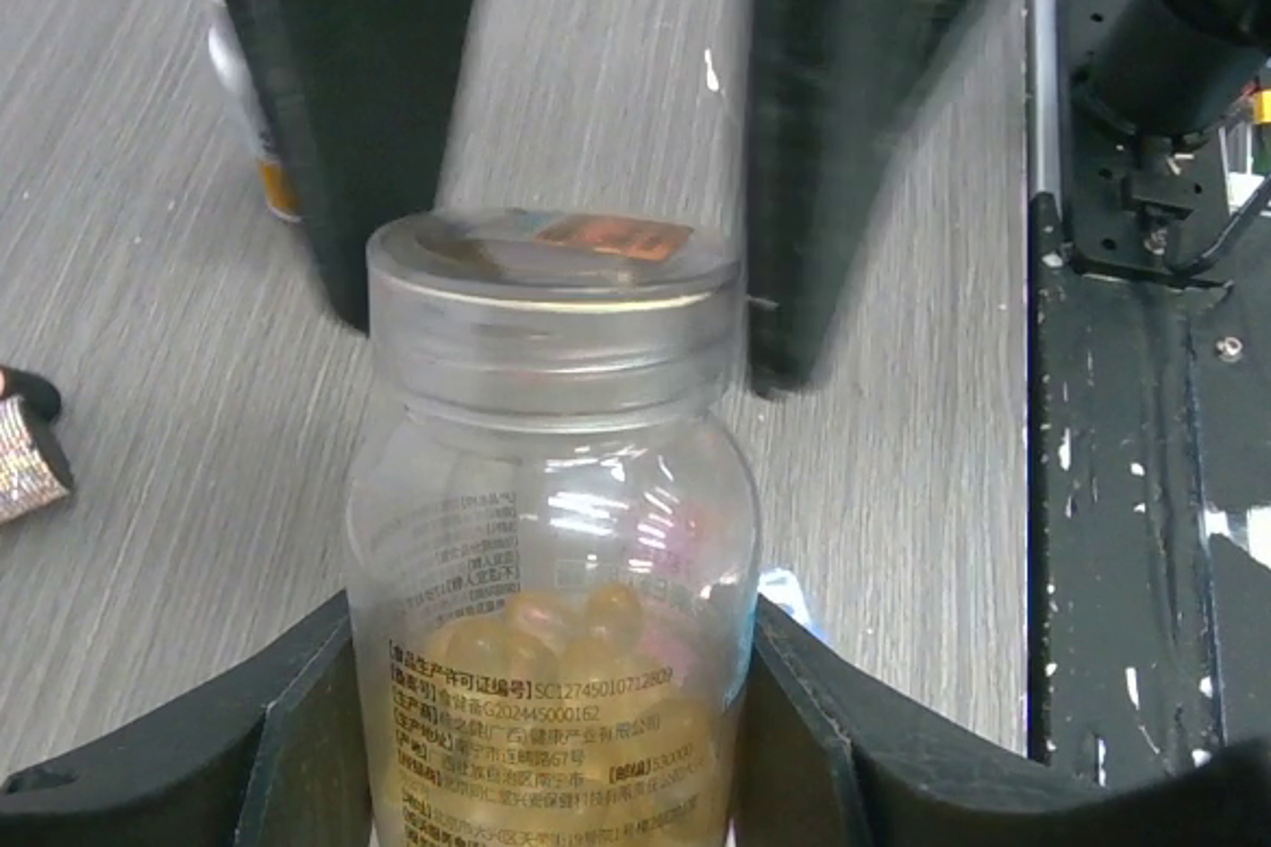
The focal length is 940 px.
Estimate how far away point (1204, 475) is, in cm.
36.8
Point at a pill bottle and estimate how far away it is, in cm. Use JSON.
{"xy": [549, 484], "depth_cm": 9.4}
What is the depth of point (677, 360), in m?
0.093
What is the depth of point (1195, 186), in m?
0.417
